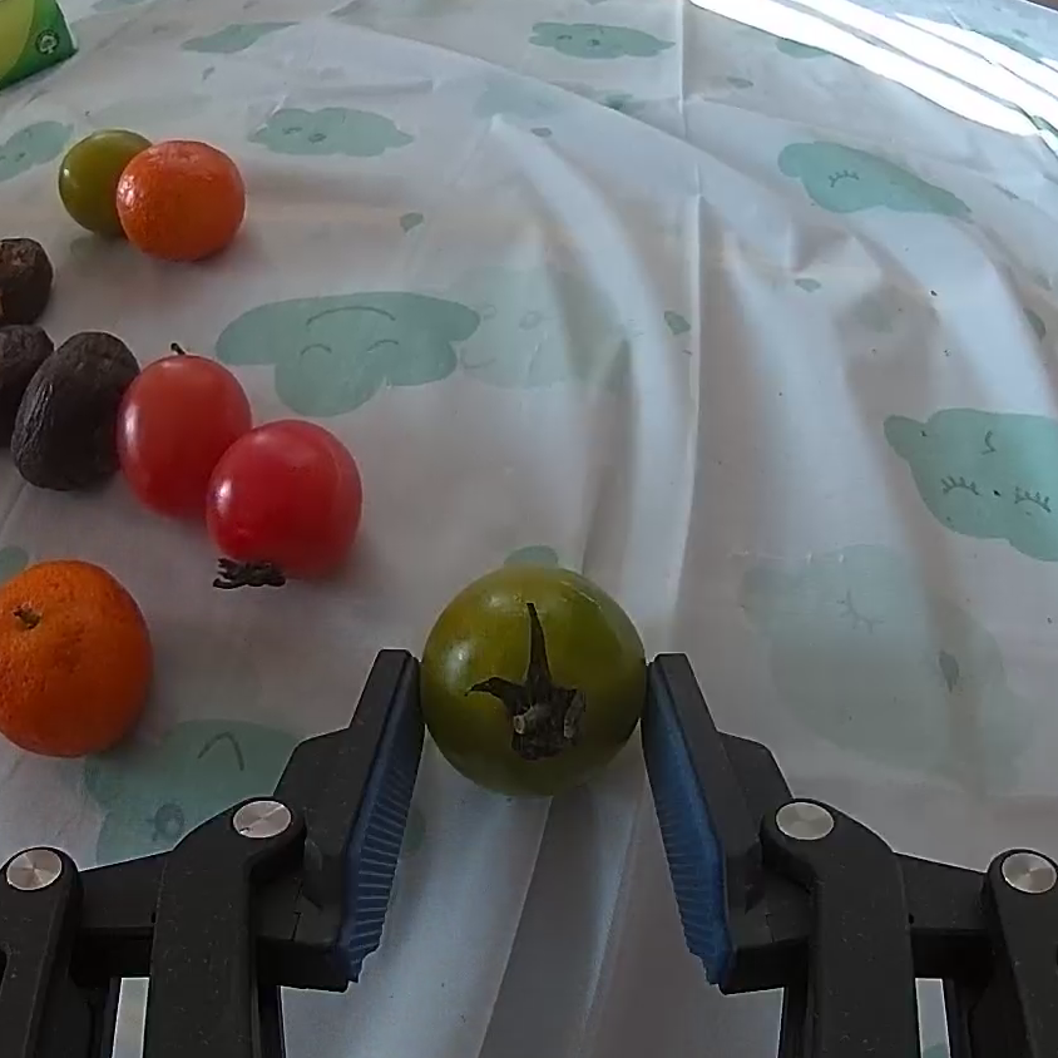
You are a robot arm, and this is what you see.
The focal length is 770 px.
Prompt: The green tomato at (534, 667) is how far from the camera? (in cm)
Response: 10.5 centimetres from the camera.

Prompt: The dark brown rough-skinned fruit at (68, 419) is how far from the camera? (in cm)
Response: 14.8 centimetres from the camera.

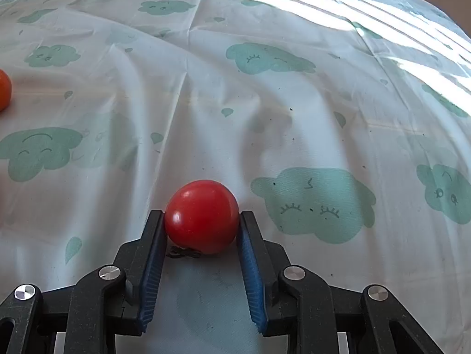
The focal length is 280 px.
Prompt: The red tomato at (202, 214) is how far from the camera? (in cm)
Response: 10.5 centimetres from the camera.

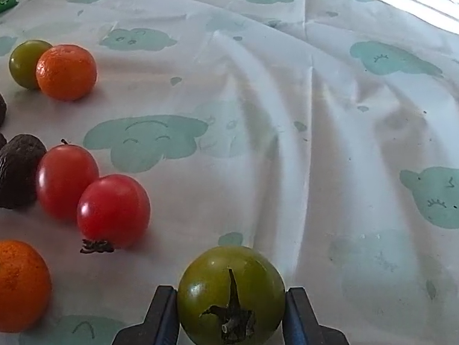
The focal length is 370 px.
Prompt: The green tomato at (232, 291) is how far from the camera? (in cm)
Response: 10.5 centimetres from the camera.

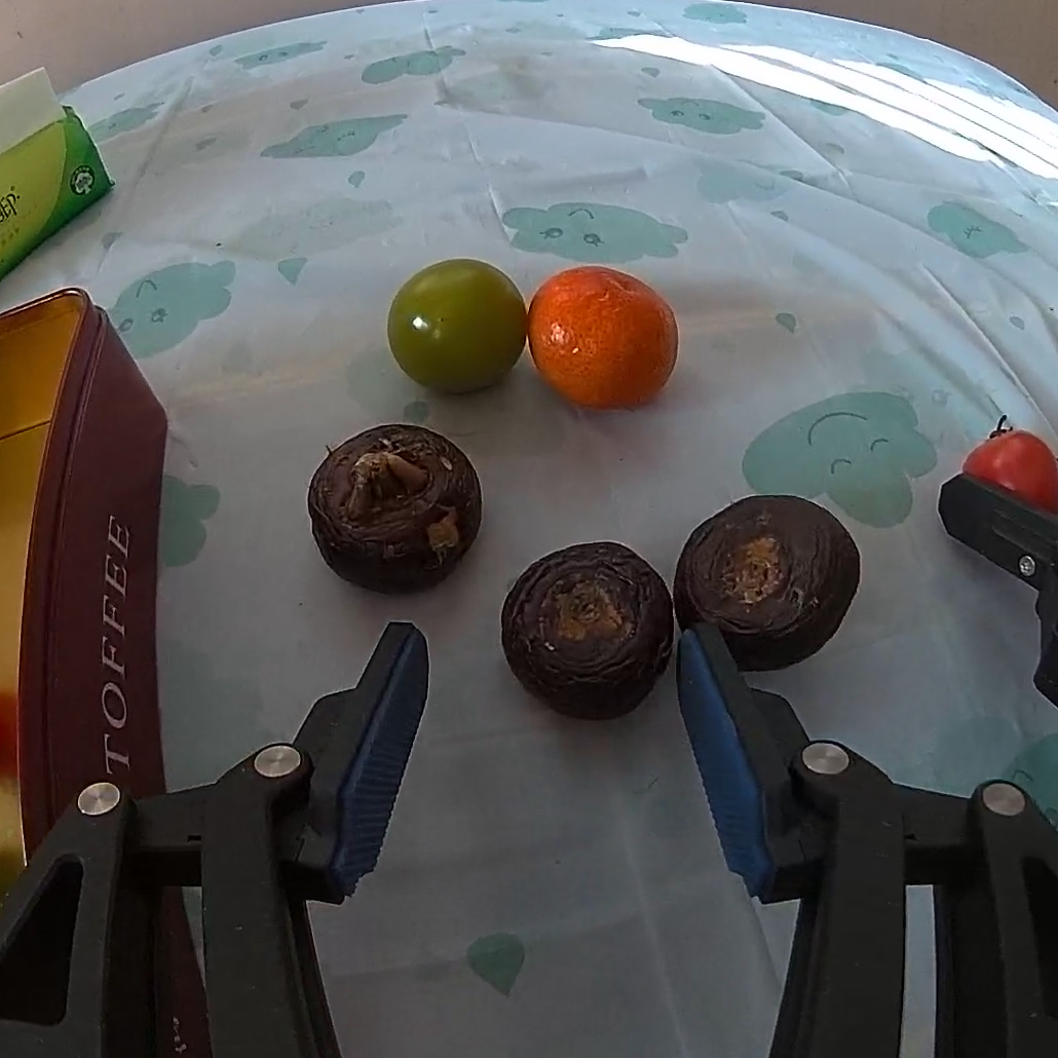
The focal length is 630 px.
Prompt: The dark wrinkled fruit at (591, 610) is how far from the camera? (in cm)
Response: 12.2 centimetres from the camera.

